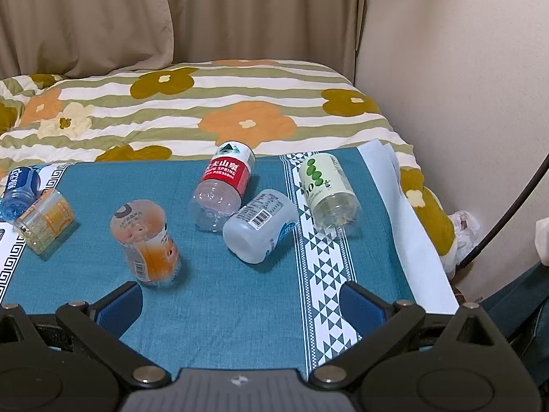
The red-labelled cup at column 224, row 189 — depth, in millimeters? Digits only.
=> 370
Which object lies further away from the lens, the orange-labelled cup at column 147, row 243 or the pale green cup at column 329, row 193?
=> pale green cup
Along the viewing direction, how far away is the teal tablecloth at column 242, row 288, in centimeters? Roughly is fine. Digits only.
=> 34
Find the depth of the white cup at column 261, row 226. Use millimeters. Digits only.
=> 327
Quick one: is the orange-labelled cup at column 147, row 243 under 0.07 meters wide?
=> yes
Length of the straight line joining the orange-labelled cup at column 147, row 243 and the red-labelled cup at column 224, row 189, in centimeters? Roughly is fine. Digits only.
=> 12
